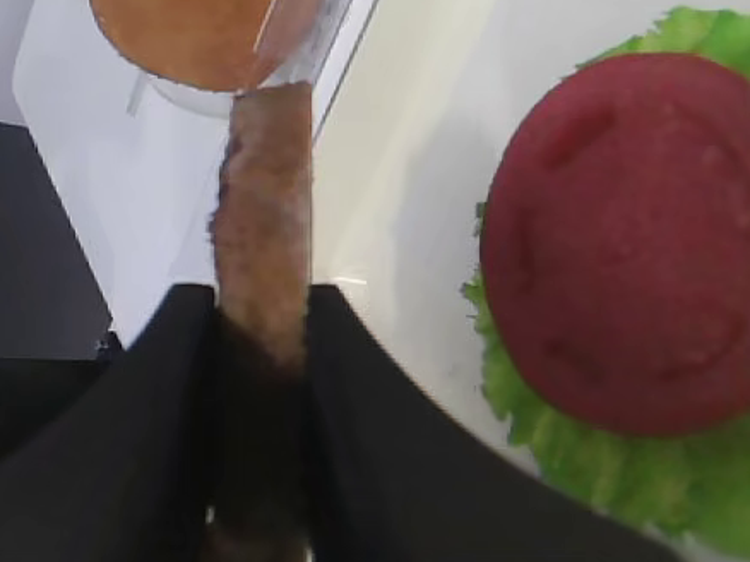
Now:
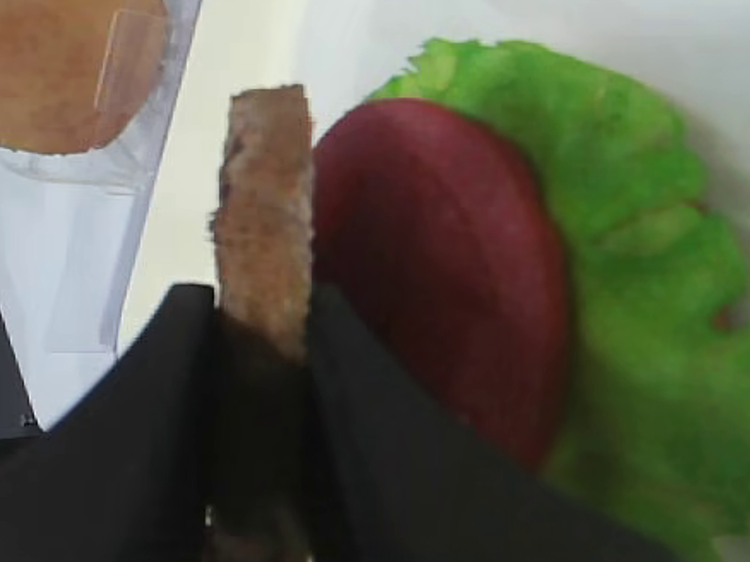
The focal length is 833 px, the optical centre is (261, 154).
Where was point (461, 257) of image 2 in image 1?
[718, 190]
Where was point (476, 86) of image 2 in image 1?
[732, 49]
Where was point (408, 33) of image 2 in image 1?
[619, 4]
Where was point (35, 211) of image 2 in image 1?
[131, 150]
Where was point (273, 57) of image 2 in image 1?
[454, 18]
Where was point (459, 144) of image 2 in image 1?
[724, 95]
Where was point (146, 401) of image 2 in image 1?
on the gripper
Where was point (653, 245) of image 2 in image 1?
out of view
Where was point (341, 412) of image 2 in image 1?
on the gripper
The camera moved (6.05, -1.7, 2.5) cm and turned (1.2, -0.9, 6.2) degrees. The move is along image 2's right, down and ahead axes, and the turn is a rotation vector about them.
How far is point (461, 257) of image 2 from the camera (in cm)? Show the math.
Match in image 1: (718, 190)
Lens distortion: small
Without the rotation = (718, 190) rotated by (-1.2, 0.9, -6.2) degrees = (738, 157)
Disparity in x = 738 - 461 = 277 px
Pixels from centre = 738 - 261 = 477 px
Depth = (focal length · move right - pixels from centre · move ahead) / disparity = (833 · 6.05 - 477 · 2.5) / 277 = (5039.65 - 1192.5) / 277 = 3847.15 / 277 = 13.9 cm
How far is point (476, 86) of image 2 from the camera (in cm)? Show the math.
Match in image 1: (732, 49)
Lens distortion: small
Without the rotation = (732, 49) rotated by (-1.2, 0.9, -6.2) degrees = (735, 15)
Disparity in x = 735 - 476 = 259 px
Pixels from centre = 735 - 261 = 474 px
Depth = (focal length · move right - pixels from centre · move ahead) / disparity = (833 · 6.05 - 474 · 2.5) / 259 = (5039.65 - 1185) / 259 = 3854.65 / 259 = 14.9 cm
